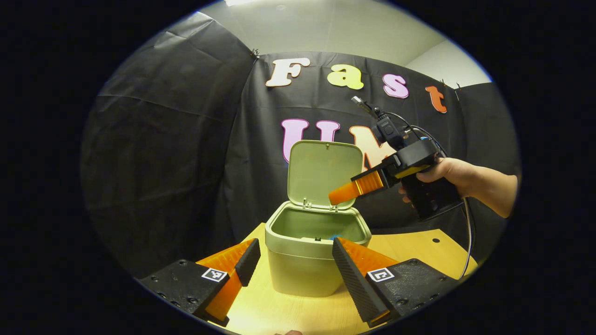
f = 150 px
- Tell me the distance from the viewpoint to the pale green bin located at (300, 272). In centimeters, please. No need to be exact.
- 23 centimeters
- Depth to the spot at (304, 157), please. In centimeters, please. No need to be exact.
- 36 centimeters
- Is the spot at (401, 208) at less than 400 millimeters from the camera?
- no
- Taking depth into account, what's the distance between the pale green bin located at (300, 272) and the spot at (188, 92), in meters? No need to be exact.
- 0.78 meters
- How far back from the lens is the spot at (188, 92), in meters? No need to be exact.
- 0.40 meters
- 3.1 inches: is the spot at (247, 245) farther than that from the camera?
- yes
